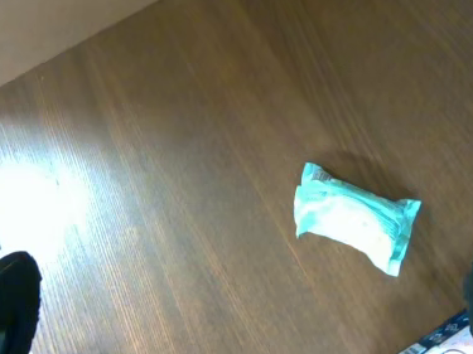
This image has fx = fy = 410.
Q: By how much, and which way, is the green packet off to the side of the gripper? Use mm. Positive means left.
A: -69
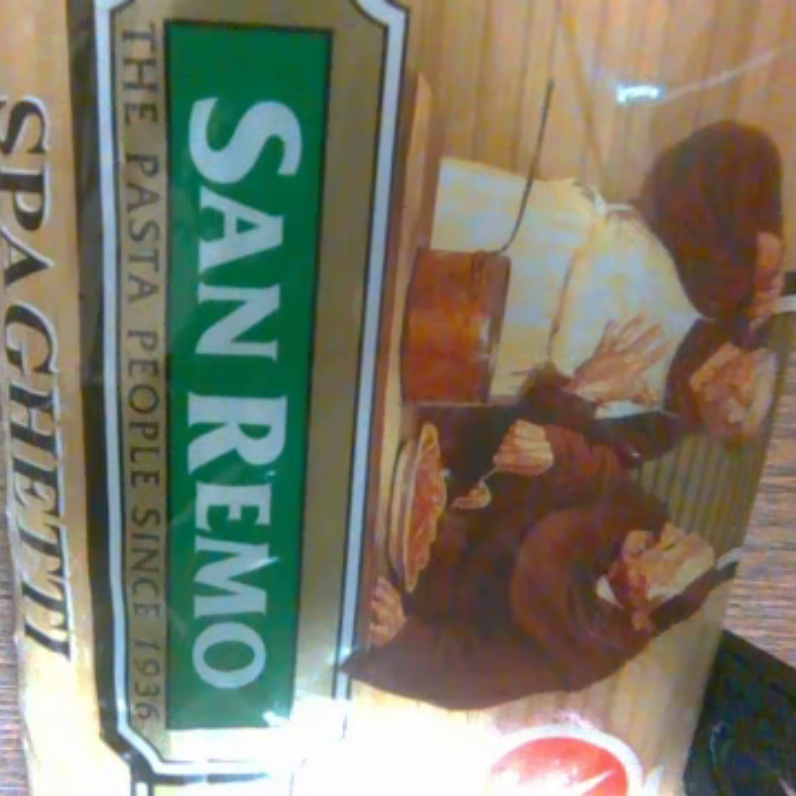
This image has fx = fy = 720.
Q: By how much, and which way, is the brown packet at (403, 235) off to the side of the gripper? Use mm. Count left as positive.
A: -9
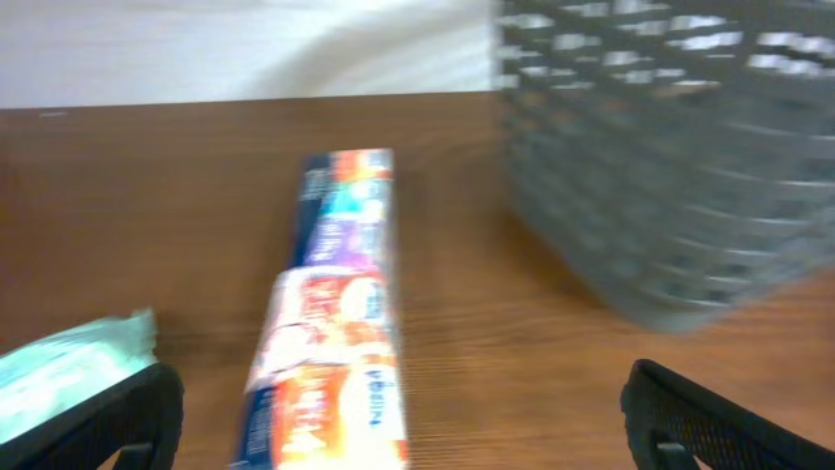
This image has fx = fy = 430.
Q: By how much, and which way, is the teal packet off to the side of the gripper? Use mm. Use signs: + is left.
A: 189
